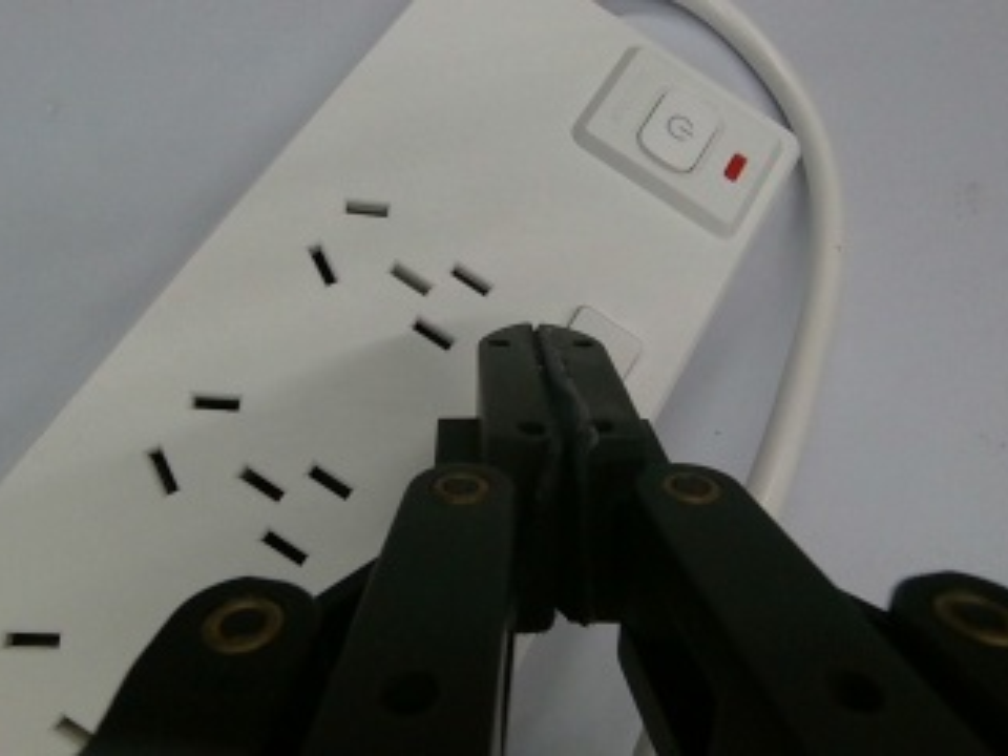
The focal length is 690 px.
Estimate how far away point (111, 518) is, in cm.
10.8
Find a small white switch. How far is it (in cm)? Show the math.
Pixel: (681, 127)
Edges: (654, 114), (704, 147)
Size in the image = √((704 - 654)² + (147 - 114)²) = 60 px
Physical size ≈ 1.2 cm
Distance from the camera = focal length · physical size / size in the image = 690 · 1.2 / 60 = 13.8 cm
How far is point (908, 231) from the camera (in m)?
0.173
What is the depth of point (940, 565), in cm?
15.3
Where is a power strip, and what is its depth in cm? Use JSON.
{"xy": [524, 177], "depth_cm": 13.3}
